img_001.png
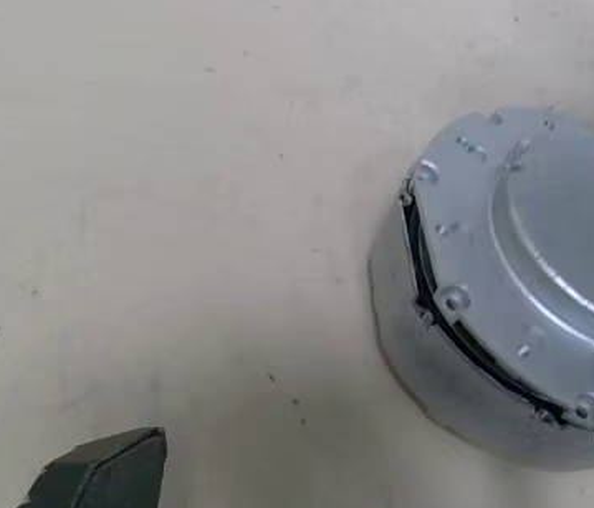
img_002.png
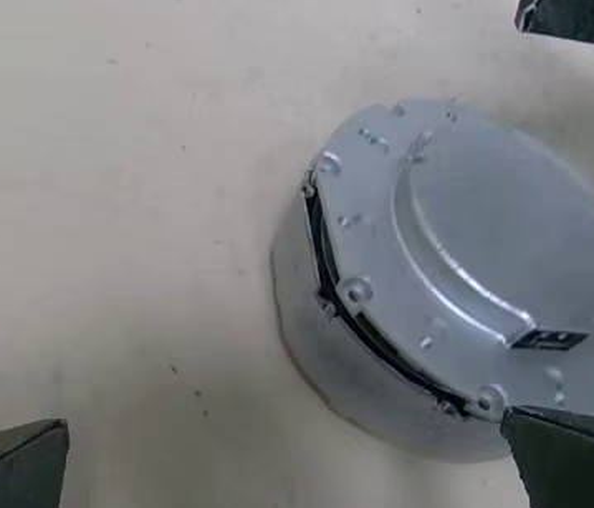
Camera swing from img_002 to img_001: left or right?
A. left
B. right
A
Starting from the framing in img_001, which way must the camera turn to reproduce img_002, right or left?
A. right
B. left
A
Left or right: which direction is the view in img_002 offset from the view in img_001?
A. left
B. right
B
